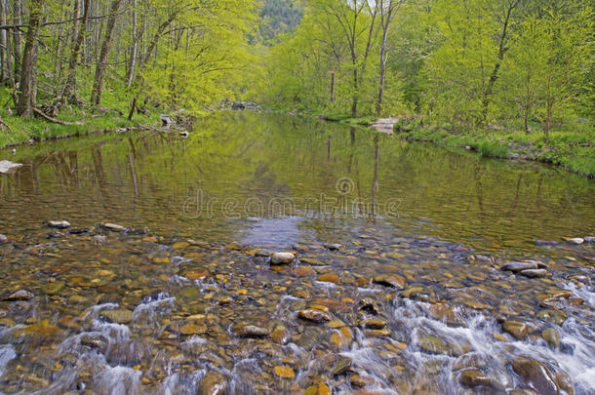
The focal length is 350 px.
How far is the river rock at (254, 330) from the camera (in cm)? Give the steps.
Opposite edges: (234, 331), (269, 331)
Real size ≈ 36.0 cm
Apparent size = 269 - 234 = 35 px
Distance from the camera = focal length * real size / apparent size = 350 * 36.0 / 35 = 360.0 cm
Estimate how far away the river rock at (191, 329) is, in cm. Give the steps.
Opposite edges: (179, 328), (207, 328)
Real size ≈ 27.6 cm
Apparent size = 207 - 179 = 28 px
Distance from the camera = focal length * real size / apparent size = 350 * 27.6 / 28 = 345.0 cm
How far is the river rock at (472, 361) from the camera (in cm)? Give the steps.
Opposite edges: (452, 365), (486, 363)
Real size ≈ 32.6 cm
Apparent size = sqrt((486 - 452)^2 + (365 - 363)^2) = 34 px
Distance from the camera = focal length * real size / apparent size = 350 * 32.6 / 34 = 335.6 cm
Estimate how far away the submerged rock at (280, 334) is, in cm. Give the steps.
Opposite edges: (269, 335), (289, 335)
Real size ≈ 20.6 cm
Apparent size = 289 - 269 = 20 px
Distance from the camera = focal length * real size / apparent size = 350 * 20.6 / 20 = 360.5 cm
